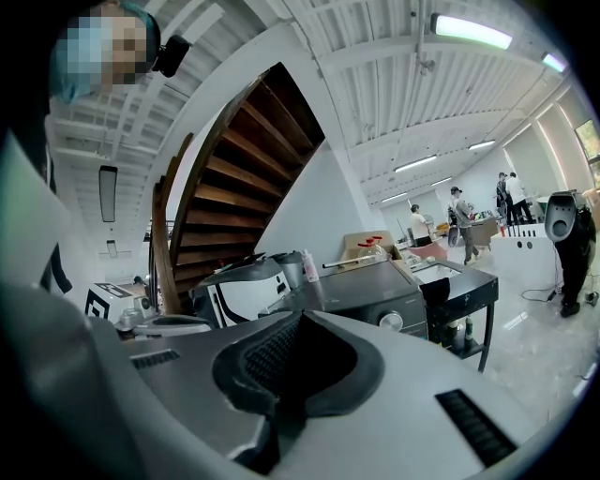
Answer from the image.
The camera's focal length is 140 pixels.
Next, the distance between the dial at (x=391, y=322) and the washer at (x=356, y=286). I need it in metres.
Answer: Going straight from the dial at (x=391, y=322) to the washer at (x=356, y=286) covers 0.24 m.
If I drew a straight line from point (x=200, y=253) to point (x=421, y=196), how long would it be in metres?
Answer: A string stretched from point (x=200, y=253) to point (x=421, y=196) would measure 6.92 m.
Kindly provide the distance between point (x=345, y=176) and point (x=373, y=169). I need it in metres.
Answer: Straight-line distance, point (x=345, y=176) to point (x=373, y=169): 2.14 m.
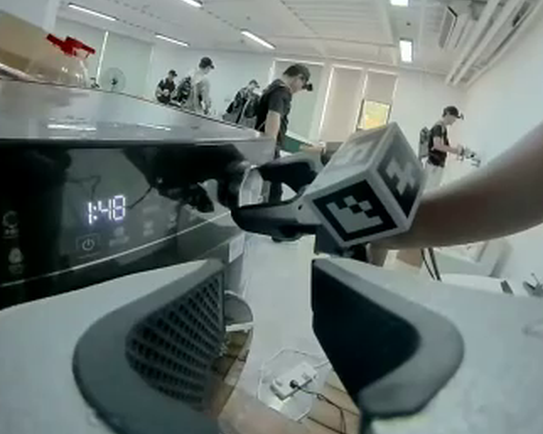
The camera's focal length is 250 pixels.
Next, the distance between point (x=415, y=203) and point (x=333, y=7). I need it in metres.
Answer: Going straight from point (x=415, y=203) to point (x=333, y=7) covers 3.98 m.
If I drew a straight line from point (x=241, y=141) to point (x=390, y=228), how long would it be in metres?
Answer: A string stretched from point (x=241, y=141) to point (x=390, y=228) would measure 0.20 m.
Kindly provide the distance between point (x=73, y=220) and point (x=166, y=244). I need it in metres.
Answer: Straight-line distance, point (x=73, y=220) to point (x=166, y=244): 0.10 m.
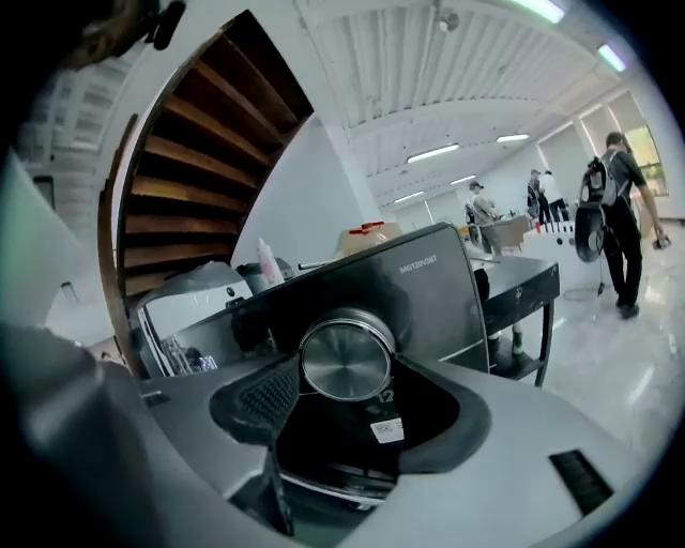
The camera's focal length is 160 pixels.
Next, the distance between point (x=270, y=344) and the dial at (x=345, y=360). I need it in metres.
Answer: Going straight from point (x=270, y=344) to the dial at (x=345, y=360) covers 0.07 m.
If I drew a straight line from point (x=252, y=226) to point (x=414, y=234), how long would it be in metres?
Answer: A string stretched from point (x=252, y=226) to point (x=414, y=234) would measure 1.99 m.
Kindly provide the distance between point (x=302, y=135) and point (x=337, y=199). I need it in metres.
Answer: Straight-line distance, point (x=302, y=135) to point (x=337, y=199): 0.88 m.
